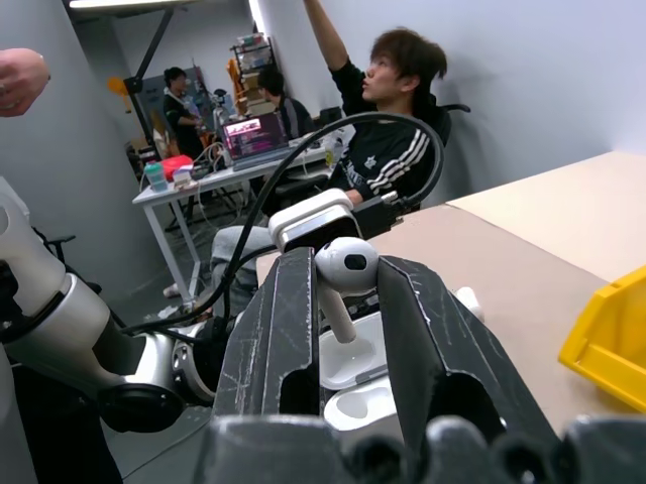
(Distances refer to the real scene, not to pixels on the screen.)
(1) Point [348, 118] and point [311, 233]: distance? Reply in plain English.
Solution: 12.0 cm or so.
(2) Where in the image can you see any earbuds? Don't guess: give 'skip' if it isn't shown.
Solution: [343, 278]
(3) What's the depth of point [369, 80] in this frame? Reply in plain English.
Solution: About 121.3 cm from the camera.
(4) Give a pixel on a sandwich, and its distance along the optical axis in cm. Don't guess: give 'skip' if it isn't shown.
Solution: skip
